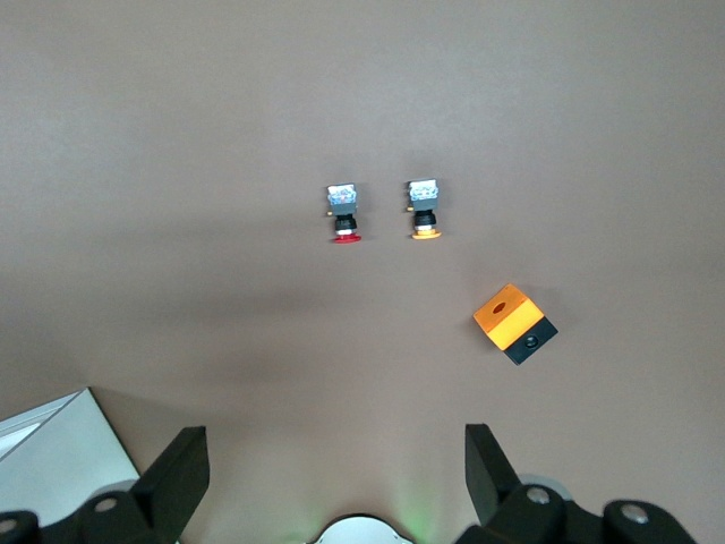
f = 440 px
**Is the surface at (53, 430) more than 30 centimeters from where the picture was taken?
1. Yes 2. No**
1.

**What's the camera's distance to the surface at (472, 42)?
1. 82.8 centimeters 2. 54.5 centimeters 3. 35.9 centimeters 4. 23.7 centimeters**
2.

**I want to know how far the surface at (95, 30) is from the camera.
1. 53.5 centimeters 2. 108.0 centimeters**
1.

